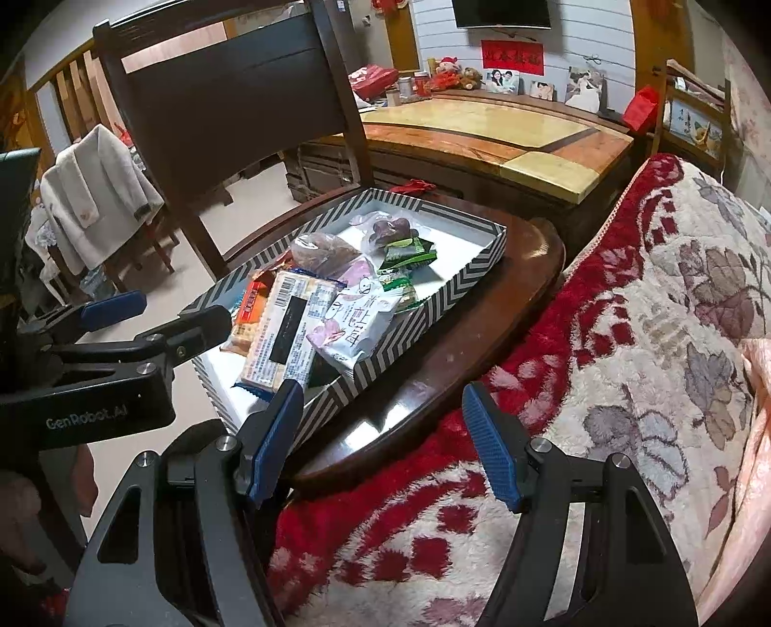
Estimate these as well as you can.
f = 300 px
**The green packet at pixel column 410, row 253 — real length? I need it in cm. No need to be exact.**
The estimated length of the green packet at pixel column 410, row 253 is 5 cm.

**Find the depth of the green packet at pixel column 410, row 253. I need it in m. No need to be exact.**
The depth of the green packet at pixel column 410, row 253 is 0.31 m.

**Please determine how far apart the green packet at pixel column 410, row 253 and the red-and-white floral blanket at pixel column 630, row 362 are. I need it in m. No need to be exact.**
The red-and-white floral blanket at pixel column 630, row 362 lies at a distance from the green packet at pixel column 410, row 253 of about 0.26 m.

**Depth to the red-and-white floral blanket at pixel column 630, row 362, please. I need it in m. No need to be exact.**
Looking through the camera, the red-and-white floral blanket at pixel column 630, row 362 is about 0.21 m away.

